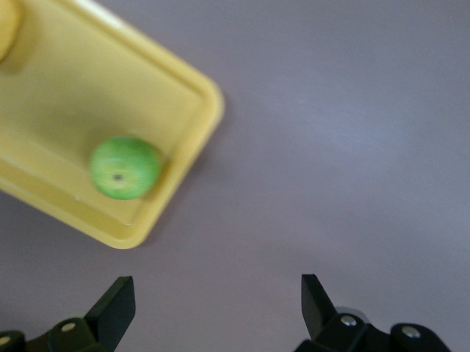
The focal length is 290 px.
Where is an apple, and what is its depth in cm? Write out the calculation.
Position in the image: (125, 167)
Edge pixels: (92, 151), (155, 183)
Size in the image = sqrt((155 - 92)^2 + (183 - 151)^2) = 71 px
Real size: about 7.8 cm
Depth = focal length * real size / size in the image = 290 * 7.8 / 71 = 31.9 cm
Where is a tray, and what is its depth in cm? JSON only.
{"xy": [81, 88], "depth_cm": 36.0}
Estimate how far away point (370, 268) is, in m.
0.44
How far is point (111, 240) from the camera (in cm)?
38.6
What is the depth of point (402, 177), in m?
0.40
